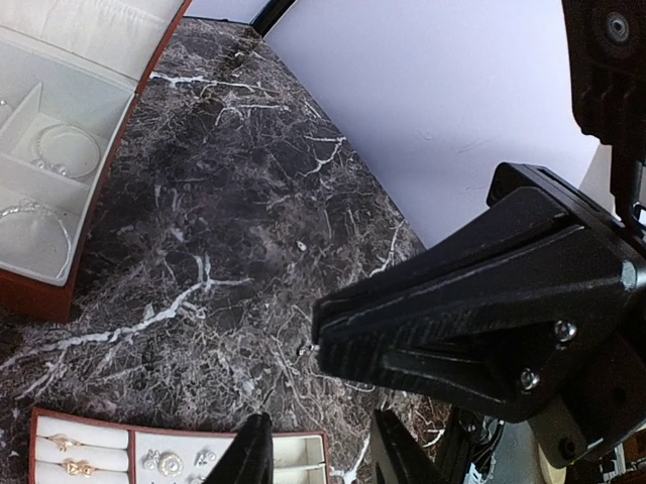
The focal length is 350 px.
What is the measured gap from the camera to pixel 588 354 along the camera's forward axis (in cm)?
7.1

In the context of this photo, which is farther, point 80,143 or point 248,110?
point 248,110

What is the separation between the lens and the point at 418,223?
663 millimetres

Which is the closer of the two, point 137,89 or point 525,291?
point 525,291

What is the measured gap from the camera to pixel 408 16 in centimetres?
51.2

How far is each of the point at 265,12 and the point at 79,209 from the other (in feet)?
1.981

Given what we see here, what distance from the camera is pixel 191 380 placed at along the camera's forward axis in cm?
22.5

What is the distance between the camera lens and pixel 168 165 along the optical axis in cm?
30.0

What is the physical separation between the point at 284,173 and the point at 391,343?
358mm

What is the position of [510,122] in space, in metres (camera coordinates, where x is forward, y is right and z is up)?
(0.504, 0.335, 0.207)

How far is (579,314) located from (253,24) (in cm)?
75.6

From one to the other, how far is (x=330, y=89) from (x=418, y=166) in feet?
0.754

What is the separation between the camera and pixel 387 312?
76mm

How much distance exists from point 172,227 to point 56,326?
0.128 m

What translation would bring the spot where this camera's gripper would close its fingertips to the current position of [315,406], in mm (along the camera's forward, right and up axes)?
(192, -2, -91)

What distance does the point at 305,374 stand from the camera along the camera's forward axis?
0.970ft

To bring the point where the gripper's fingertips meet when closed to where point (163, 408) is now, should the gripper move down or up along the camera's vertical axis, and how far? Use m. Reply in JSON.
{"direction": "down", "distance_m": 0.058}

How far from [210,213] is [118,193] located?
8.9cm

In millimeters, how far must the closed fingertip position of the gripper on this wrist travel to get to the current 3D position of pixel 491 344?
57

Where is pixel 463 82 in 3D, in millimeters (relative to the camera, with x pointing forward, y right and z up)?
(517, 258, 279)

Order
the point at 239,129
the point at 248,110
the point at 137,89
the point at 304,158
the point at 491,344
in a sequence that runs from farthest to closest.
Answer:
the point at 304,158, the point at 248,110, the point at 239,129, the point at 137,89, the point at 491,344

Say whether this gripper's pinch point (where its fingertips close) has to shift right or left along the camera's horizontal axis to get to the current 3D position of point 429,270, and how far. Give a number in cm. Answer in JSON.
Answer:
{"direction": "right", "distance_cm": 2.6}

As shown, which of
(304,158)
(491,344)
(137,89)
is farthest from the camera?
(304,158)

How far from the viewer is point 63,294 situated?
14.4cm

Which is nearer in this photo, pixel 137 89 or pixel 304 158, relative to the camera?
pixel 137 89

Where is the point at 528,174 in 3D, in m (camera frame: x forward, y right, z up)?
(0.105, 0.076, 0.024)

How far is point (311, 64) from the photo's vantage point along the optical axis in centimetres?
63.6
